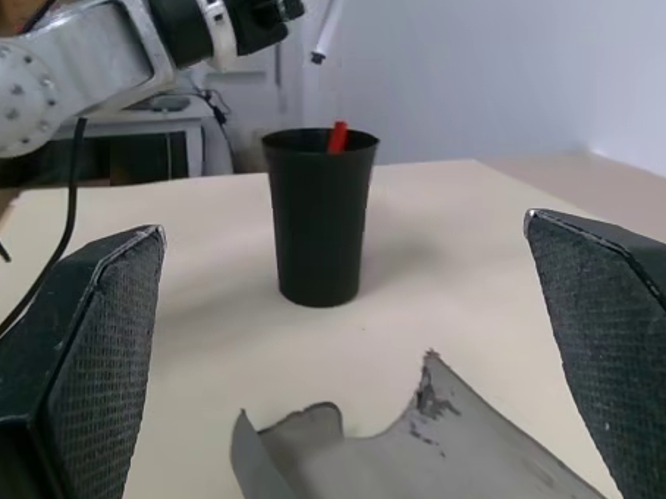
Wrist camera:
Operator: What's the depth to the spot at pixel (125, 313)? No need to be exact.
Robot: Depth: 8 cm.
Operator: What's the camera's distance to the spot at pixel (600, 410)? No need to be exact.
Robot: Looks like 8 cm.
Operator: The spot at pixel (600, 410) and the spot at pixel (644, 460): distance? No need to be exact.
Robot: That's roughly 1 cm.
